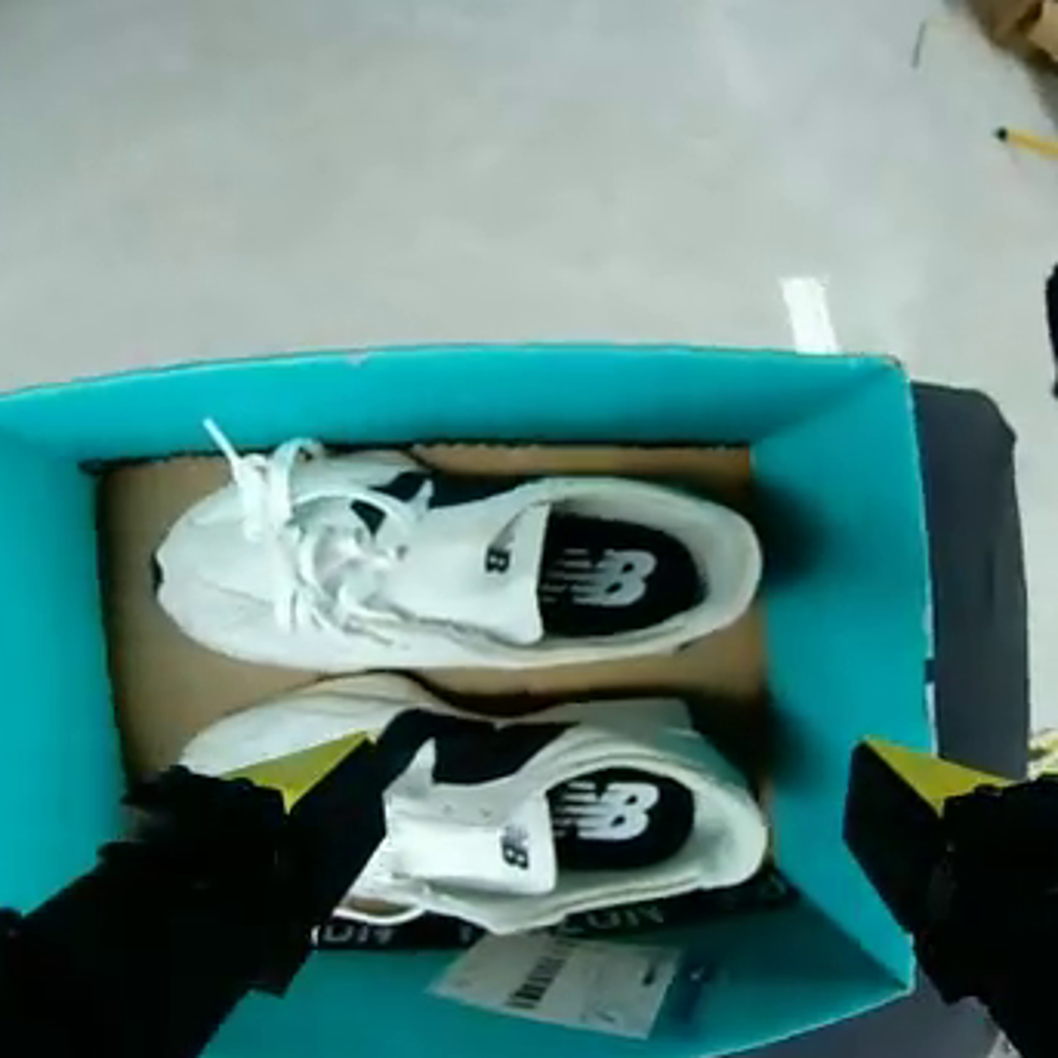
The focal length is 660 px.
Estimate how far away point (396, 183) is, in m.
1.113
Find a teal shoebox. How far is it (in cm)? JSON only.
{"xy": [822, 421], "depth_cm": 29.7}
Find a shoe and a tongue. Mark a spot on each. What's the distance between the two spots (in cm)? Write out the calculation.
Shoe: at (337, 562), depth ≈ 25.3 cm
Tongue: at (467, 575), depth ≈ 24.6 cm
Gap across the image ≈ 5.8 cm
Depth gap = 25.3 - 24.6 = 0.7 cm
Total distance = sqrt(gap across the image^2 + depth gap^2) = sqrt(5.8^2 + 0.7^2) = 5.8 cm
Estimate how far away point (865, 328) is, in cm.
132.2
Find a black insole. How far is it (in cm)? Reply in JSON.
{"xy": [609, 575], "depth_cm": 30.7}
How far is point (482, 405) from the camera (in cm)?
26.1
